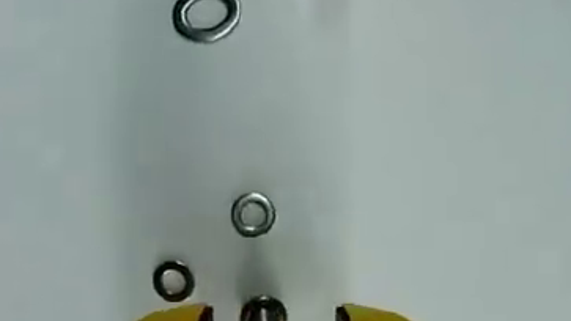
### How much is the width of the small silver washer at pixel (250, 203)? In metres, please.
Around 0.018 m

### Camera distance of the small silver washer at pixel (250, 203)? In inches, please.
Around 5.9 in

